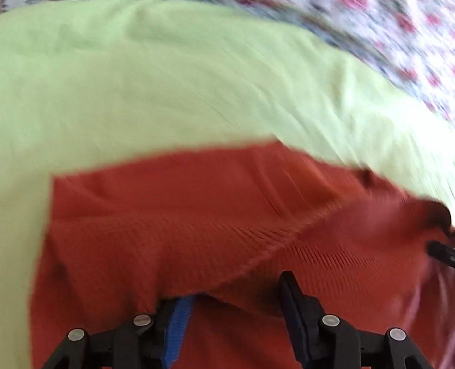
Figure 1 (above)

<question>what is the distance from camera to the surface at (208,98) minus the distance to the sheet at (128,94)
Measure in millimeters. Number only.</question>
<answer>32</answer>
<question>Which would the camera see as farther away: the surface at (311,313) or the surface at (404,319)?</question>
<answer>surface at (404,319)</answer>
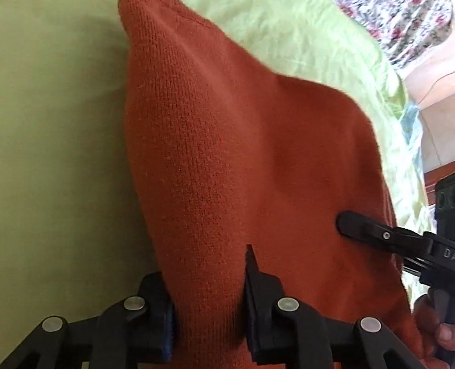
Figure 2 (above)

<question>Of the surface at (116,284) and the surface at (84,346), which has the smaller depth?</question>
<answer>surface at (84,346)</answer>
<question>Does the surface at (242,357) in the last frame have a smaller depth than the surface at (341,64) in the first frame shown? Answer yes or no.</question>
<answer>yes</answer>
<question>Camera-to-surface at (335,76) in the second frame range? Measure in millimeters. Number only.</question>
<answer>336</answer>
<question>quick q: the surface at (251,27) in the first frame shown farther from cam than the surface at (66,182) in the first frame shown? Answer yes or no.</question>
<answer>yes</answer>
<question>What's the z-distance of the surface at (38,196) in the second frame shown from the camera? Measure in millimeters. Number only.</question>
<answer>100</answer>
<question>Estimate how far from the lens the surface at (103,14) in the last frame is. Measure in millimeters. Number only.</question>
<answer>137</answer>
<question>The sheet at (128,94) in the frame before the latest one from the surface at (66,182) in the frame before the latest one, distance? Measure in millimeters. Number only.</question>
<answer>94</answer>
